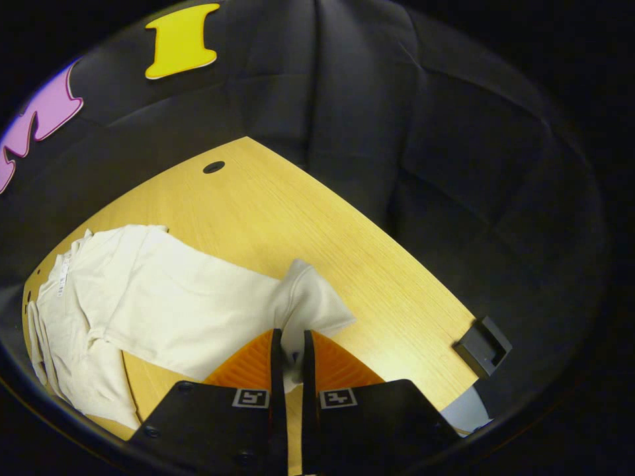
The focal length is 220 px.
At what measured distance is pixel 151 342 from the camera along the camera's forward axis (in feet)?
0.501

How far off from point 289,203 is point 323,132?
0.359 meters

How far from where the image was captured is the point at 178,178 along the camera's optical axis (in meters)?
0.415

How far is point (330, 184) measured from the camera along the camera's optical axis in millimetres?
662

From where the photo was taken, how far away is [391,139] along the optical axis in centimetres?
48.2

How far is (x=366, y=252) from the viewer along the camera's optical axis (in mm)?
263

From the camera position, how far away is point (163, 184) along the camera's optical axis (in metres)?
0.404

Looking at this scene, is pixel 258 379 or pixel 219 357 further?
pixel 219 357

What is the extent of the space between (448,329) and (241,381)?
0.221 meters

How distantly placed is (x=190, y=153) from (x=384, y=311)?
0.636m

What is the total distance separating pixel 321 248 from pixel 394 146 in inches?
16.63

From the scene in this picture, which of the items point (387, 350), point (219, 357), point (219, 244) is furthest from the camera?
point (219, 244)

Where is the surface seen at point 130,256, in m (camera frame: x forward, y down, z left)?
(0.240, 0.031, 0.296)

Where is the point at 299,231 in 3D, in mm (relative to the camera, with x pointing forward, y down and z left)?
(292, -11, 24)

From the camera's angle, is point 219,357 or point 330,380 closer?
point 330,380

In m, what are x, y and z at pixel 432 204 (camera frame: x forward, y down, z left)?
(0.492, -0.099, -0.305)

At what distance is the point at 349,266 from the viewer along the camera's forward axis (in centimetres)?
24.9

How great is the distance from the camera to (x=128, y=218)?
0.323 meters

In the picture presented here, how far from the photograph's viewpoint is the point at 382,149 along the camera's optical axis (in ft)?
1.685

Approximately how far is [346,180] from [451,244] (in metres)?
0.375

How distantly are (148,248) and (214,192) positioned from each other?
0.578 ft

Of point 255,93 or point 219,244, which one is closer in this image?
point 219,244

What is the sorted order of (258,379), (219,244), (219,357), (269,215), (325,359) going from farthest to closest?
1. (269,215)
2. (219,244)
3. (219,357)
4. (325,359)
5. (258,379)
